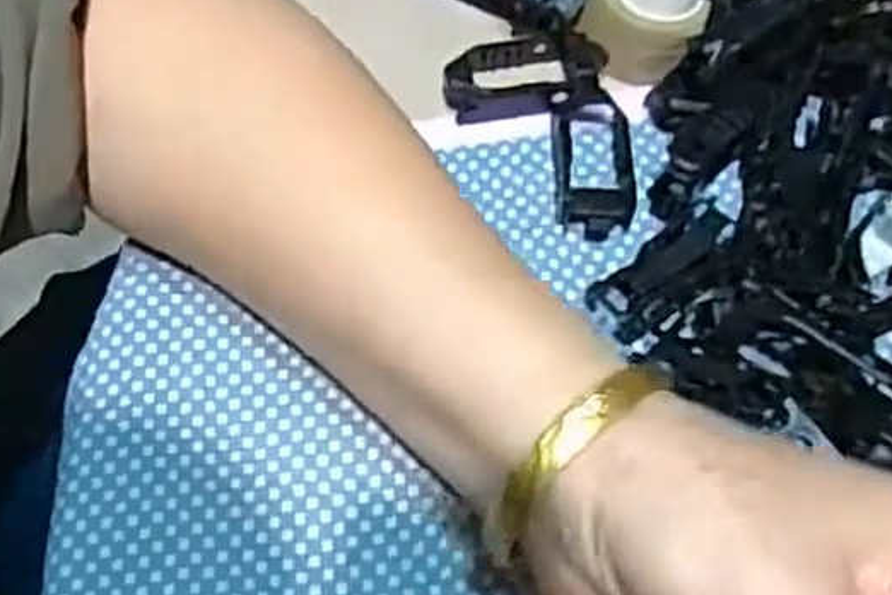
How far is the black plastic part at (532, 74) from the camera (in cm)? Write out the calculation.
Endpoints: (441, 87), (603, 63)
True span ≈ 5.2 cm
Span in pixels = √((603 - 441)² + (87 - 63)²) = 164 px
Focal length ≈ 1030 px
Distance = focal length · true span / span in pixels = 1030 · 5.2 / 164 = 32.7 cm
